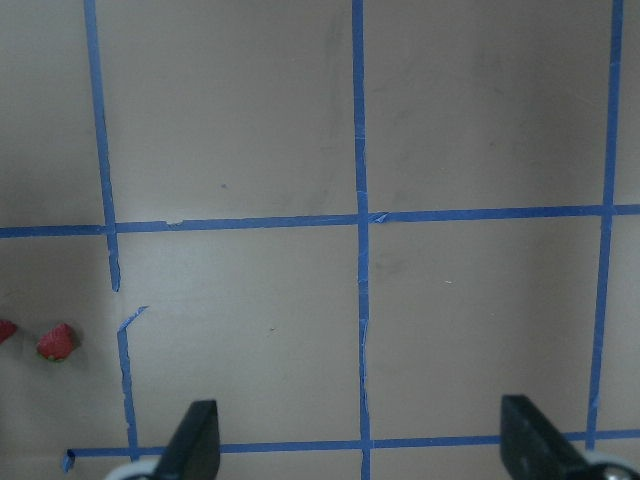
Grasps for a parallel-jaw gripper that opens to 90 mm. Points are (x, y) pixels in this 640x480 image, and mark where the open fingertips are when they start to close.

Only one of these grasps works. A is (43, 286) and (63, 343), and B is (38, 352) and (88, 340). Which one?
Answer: B

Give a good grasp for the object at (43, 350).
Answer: [[49, 323], [71, 361]]

